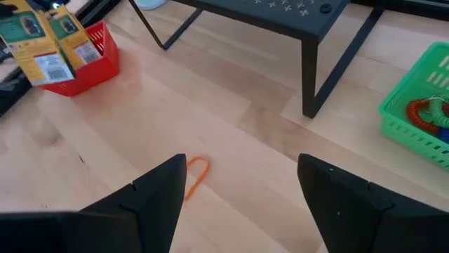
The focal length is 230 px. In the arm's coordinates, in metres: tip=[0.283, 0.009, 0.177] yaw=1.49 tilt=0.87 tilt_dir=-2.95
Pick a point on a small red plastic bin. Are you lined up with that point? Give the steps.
Small red plastic bin: at (102, 69)
Spot straight below the gripper: (280, 211)
Error right in the picture ≈ -0.311 m
Error up in the picture ≈ 0.266 m
Picture right, in the arm's axes = (cos(yaw), sin(yaw)) = (cos(1.49), sin(1.49)) = (0.081, 0.997)
Picture up, in the arm's axes = (-sin(yaw), cos(yaw)) = (-0.997, 0.081)
Move = error right × picture right + error up × picture up = -0.311 × (0.081, 0.997) + 0.266 × (-0.997, 0.081) = (-0.290, -0.289) m
New position = tip + move = (0.283, 0.009) + (-0.290, -0.289) = (-0.007, -0.280) m
Length of the move = √((-0.290)² + (-0.289)²) = 0.409 m
Lined up (within 0.02 m)? 0.409 ≥ 0.02, so no
